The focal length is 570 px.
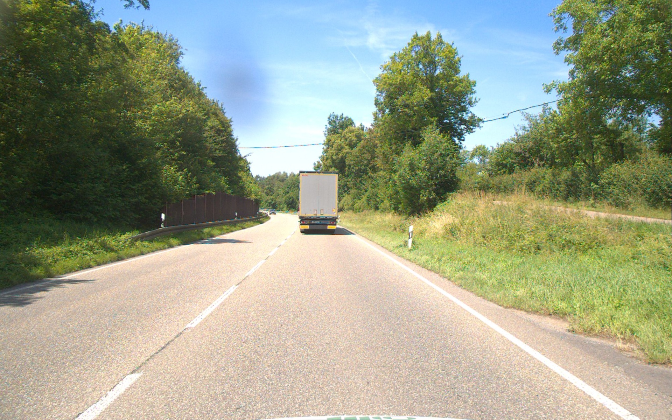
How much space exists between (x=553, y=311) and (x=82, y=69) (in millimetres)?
21185

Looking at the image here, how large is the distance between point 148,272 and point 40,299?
4169mm

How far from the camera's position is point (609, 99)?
30.2m

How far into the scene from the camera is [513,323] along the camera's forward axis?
7794mm

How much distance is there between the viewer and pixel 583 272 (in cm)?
938

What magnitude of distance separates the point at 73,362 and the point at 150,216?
85.7 ft

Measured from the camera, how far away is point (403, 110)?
4501cm

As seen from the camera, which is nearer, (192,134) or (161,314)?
(161,314)

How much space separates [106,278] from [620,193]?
24511mm

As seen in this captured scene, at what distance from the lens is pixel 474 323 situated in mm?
7780

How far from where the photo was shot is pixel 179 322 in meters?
7.63

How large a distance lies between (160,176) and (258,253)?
13746mm

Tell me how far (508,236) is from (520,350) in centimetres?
1380

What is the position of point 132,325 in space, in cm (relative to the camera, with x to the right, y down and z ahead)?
(-273, 148, 739)

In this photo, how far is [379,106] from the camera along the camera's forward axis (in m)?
47.2

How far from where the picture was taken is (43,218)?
21.5m

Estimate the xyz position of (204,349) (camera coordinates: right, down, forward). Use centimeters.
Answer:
(-151, 150, 622)

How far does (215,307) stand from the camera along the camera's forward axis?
8.85 meters

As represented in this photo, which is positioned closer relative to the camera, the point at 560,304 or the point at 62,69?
the point at 560,304

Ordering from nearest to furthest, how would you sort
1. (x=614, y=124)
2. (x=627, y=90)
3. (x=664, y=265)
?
(x=664, y=265), (x=627, y=90), (x=614, y=124)

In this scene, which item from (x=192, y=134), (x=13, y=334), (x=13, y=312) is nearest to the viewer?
(x=13, y=334)

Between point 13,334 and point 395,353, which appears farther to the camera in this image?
point 13,334

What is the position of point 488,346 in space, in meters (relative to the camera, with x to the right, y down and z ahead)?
(1.67, 1.52, 6.44)
